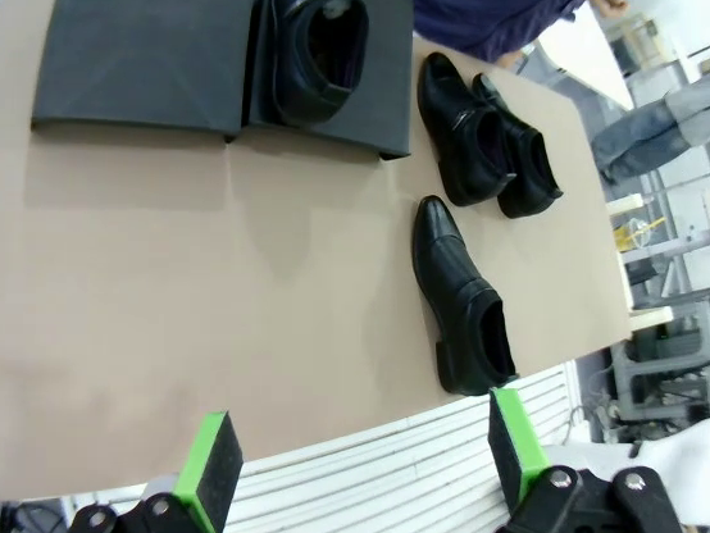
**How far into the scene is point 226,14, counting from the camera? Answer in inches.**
16.9

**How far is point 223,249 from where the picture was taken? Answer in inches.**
18.9

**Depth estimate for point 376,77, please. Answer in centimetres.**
54.2

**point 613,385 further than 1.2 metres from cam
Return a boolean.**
True

